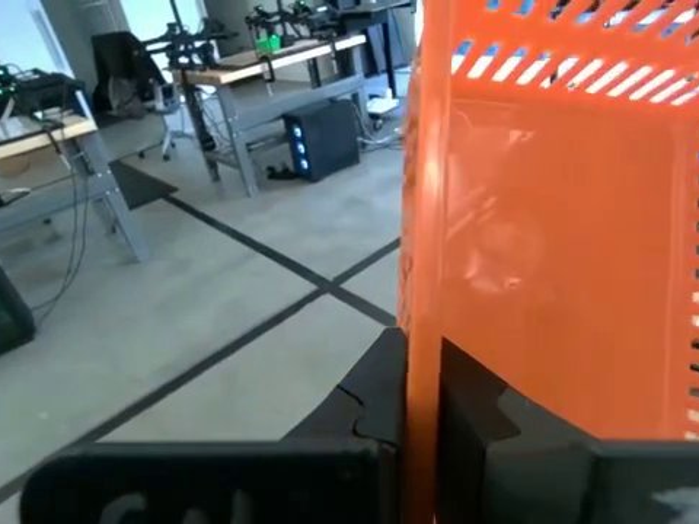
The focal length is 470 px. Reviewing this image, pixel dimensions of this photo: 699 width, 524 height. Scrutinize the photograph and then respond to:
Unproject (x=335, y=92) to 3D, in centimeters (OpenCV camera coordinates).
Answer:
(-10.7, -134.4, 375.2)

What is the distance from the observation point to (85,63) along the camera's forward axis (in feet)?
14.292

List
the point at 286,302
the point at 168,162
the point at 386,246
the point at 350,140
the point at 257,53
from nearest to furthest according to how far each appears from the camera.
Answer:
the point at 286,302, the point at 386,246, the point at 257,53, the point at 350,140, the point at 168,162

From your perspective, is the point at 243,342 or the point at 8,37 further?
the point at 8,37

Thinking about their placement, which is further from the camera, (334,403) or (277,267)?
(277,267)

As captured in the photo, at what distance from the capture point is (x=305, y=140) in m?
3.445

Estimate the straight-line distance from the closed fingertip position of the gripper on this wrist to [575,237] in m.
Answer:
0.068

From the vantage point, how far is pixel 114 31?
426.1 centimetres

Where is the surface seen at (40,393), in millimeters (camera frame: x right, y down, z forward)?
(-1324, 565, 2033)

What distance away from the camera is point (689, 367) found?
13.9 cm

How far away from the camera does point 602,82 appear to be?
13.9 cm

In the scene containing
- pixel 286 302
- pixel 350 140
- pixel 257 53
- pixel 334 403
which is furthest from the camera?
pixel 350 140

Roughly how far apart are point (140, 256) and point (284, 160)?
4.499 ft

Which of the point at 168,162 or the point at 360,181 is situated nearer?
the point at 360,181

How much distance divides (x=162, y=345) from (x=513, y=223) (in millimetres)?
2256

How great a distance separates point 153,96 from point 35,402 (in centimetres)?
315.0

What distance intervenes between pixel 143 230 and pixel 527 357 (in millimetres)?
3472

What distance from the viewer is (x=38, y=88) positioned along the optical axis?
2680 millimetres

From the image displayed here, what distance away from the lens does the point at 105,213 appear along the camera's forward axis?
3003mm

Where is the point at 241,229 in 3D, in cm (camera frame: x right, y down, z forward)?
(-69.5, -21.0, 305.6)

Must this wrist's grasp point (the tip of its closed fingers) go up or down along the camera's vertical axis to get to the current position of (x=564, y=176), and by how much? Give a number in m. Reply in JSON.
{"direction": "up", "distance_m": 0.046}

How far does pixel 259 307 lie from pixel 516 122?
2.211m

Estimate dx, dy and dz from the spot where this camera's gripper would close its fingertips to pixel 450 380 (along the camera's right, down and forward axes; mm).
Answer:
(3, -1, -32)

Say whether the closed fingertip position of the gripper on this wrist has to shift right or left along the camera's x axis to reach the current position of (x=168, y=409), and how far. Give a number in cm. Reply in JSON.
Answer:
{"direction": "left", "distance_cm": 70.9}

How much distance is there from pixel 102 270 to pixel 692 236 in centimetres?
318.2

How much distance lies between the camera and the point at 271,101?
3.393 meters

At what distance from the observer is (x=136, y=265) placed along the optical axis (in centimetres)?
286.0
